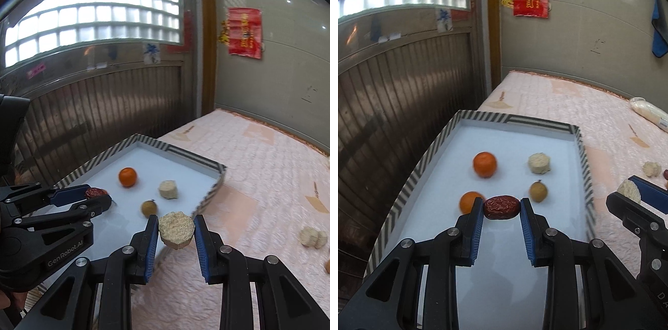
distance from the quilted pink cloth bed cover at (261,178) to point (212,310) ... 0.26 m
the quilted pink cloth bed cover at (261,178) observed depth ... 0.27 m
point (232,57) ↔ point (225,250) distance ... 0.82 m
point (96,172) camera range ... 0.30 m
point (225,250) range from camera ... 0.07 m
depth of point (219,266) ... 0.06 m
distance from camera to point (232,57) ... 0.57 m
